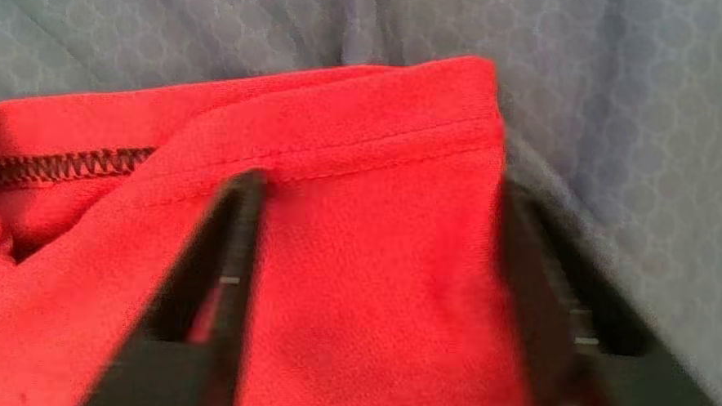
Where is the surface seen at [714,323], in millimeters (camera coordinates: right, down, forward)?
(85, 29, 131)

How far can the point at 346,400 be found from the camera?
11.5cm

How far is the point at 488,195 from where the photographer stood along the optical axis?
115mm

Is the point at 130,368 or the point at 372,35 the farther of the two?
the point at 372,35

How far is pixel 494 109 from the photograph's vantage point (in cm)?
12.0

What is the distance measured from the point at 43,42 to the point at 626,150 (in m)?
0.145

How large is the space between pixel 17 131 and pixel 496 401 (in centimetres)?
13.1

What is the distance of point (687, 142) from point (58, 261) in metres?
0.145

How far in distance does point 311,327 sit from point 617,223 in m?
0.075

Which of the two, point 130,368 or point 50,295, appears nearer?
point 130,368

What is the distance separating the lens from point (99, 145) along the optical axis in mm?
127

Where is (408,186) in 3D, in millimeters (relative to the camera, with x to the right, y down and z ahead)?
(10, -4, 115)

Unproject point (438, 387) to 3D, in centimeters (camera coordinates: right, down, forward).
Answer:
(1.7, 4.0, 11.5)

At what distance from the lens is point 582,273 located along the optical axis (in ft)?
0.305

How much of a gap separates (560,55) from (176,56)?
0.092m

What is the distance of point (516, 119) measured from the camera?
128mm

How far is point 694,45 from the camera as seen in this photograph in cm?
12.1

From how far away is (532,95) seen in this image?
127mm

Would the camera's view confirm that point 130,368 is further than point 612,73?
No

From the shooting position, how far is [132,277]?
11.7cm
